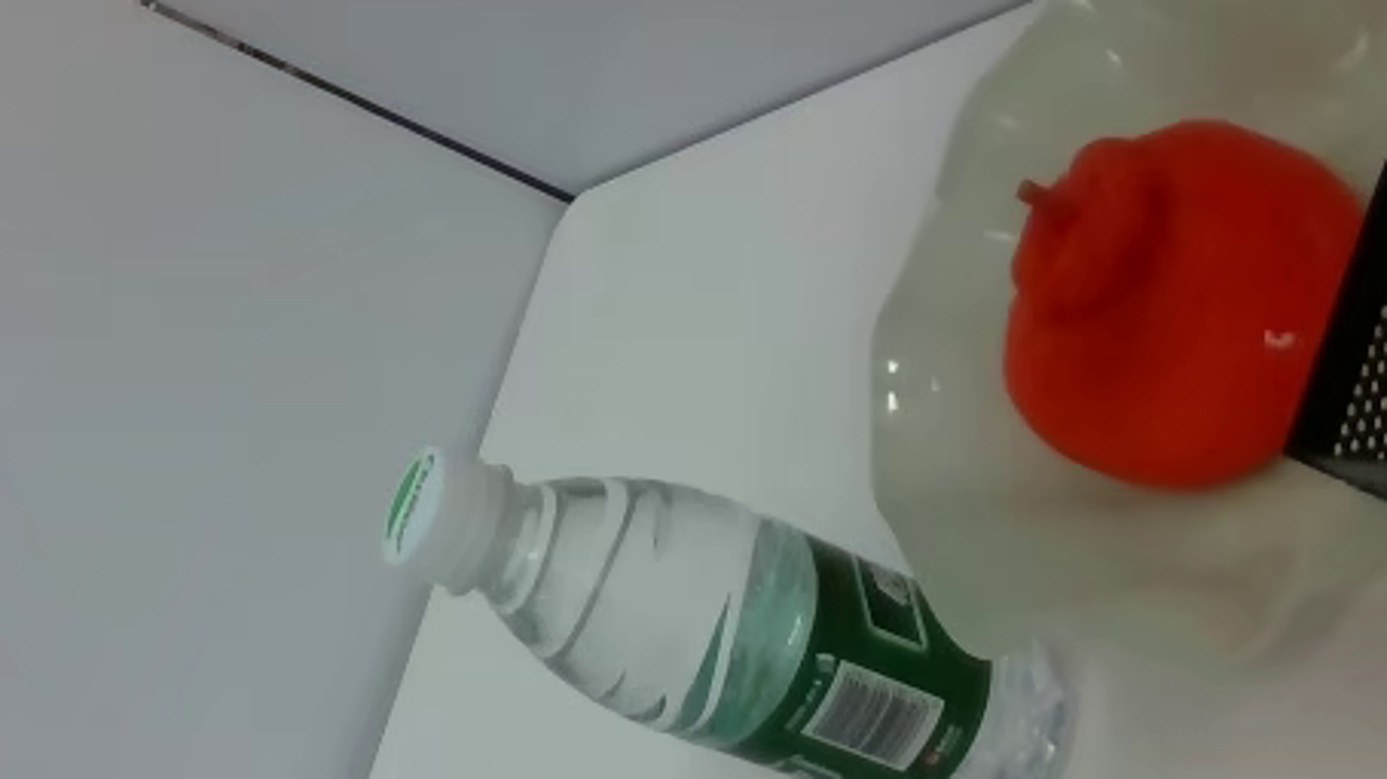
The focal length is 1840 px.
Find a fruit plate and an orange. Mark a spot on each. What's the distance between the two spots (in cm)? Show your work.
Fruit plate: at (939, 365), depth ≈ 49.5 cm
Orange: at (1180, 310), depth ≈ 42.3 cm
Gap across the image ≈ 3.7 cm
Depth gap = 49.5 - 42.3 = 7.2 cm
Straight-line distance = sqrt(gap across the image^2 + depth gap^2) = sqrt(3.7^2 + 7.2^2) = 8.1 cm
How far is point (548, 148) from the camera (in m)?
0.899
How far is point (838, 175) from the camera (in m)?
0.692
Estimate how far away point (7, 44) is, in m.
0.863
